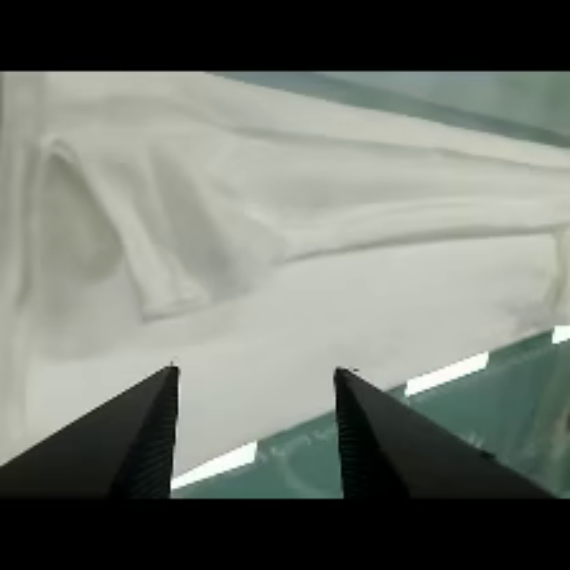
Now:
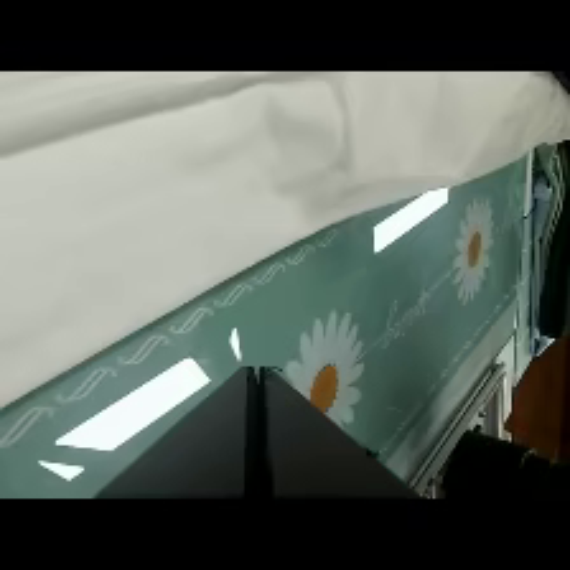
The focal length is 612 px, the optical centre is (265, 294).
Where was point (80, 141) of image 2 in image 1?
[394, 249]
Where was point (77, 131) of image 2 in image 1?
[395, 242]
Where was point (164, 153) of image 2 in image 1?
[430, 273]
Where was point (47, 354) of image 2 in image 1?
[323, 401]
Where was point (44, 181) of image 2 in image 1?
[368, 272]
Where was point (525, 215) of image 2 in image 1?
out of view
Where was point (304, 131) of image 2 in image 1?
[506, 281]
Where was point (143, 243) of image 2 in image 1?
[397, 335]
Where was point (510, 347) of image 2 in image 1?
out of view
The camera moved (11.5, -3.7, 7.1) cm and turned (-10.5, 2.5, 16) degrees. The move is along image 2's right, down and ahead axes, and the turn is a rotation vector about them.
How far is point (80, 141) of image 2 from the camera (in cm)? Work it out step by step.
Match in image 1: (394, 249)
Lens distortion: small
Without the rotation = (394, 249) rotated by (10.5, -2.5, -16) degrees = (337, 104)
Shift in x = 337 - 80 = 257 px
Pixels from centre = 337 - 265 = 72 px
Depth = (focal length * move right - pixels from centre * move ahead) / shift = (612 * 11.5 - 72 * 7.1) / 257 = (7038 - 511.2) / 257 = 6526.8 / 257 = 25.4 cm
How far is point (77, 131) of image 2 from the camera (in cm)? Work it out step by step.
Match in image 1: (395, 242)
Lens distortion: small
Without the rotation = (395, 242) rotated by (10.5, -2.5, -16) degrees = (336, 97)
Shift in x = 336 - 77 = 259 px
Pixels from centre = 336 - 265 = 71 px
Depth = (focal length * move right - pixels from centre * move ahead) / shift = (612 * 11.5 - 71 * 7.1) / 259 = (7038 - 504.1) / 259 = 6533.9 / 259 = 25.2 cm
